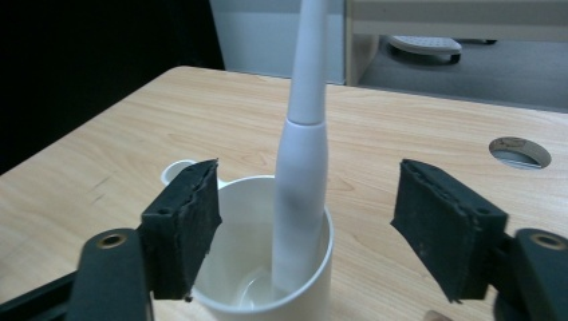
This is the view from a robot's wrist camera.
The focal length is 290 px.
**Question:** Judging by depth only, is pixel (406, 87) nearer to the viewer than pixel (553, 169)?
Options: Yes | No
**Answer:** No

**Question:** What's the camera depth reading for pixel (428, 58)?
Options: 94.4 cm | 168.5 cm
**Answer:** 168.5 cm

**Question:** Estimate how far from the lens pixel (470, 107) is.
Options: 198.5 cm | 34.6 cm | 110.9 cm | 62.0 cm
**Answer:** 34.6 cm

**Question:** What depth does the camera see pixel (233, 127) at?
Options: 82.3 cm | 38.1 cm
**Answer:** 38.1 cm

